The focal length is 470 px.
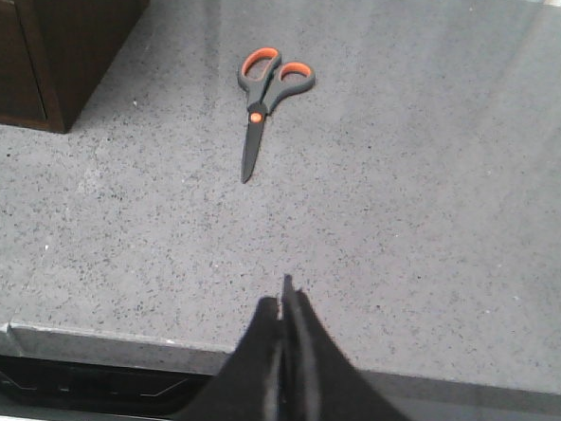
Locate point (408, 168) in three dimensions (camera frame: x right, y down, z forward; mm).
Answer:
(117, -39, 427)

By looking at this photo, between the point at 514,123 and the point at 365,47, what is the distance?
0.189 meters

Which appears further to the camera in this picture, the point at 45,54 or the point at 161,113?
the point at 161,113

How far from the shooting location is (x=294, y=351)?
0.290 feet

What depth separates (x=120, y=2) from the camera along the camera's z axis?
1.520 feet

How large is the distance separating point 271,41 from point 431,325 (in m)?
0.369

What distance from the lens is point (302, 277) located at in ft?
1.097

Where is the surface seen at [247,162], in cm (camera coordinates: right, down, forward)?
(-2.8, -4.1, 39.9)

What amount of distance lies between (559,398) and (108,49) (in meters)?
0.467

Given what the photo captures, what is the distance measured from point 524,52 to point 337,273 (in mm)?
456

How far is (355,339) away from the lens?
1.015 ft

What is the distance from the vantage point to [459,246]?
374 millimetres

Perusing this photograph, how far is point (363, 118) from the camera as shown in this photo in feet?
1.532

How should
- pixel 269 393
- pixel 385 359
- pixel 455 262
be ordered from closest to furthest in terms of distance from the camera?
1. pixel 269 393
2. pixel 385 359
3. pixel 455 262

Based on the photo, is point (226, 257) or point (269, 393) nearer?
point (269, 393)

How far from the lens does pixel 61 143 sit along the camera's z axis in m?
0.384

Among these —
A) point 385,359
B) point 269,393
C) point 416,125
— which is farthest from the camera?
point 416,125

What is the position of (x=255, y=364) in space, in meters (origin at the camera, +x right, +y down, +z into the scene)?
(-0.004, 0.027, 0.082)

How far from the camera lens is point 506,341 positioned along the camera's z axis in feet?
1.064

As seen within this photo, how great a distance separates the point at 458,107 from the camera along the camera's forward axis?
1.648 ft

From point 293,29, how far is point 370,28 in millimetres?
105

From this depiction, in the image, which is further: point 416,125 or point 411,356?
point 416,125

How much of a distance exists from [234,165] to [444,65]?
0.314 metres
